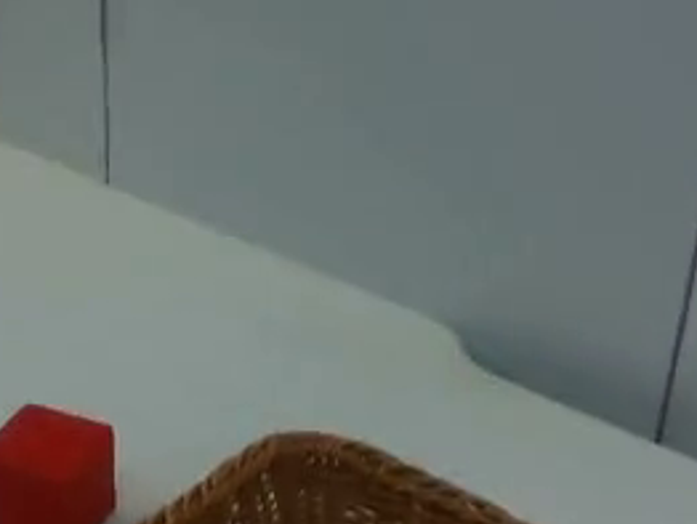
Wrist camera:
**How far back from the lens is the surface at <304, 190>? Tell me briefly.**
About 966 mm.

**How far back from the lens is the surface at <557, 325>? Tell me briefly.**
About 897 mm.

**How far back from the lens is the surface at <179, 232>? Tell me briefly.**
About 1020 mm.

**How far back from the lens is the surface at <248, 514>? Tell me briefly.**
About 695 mm.

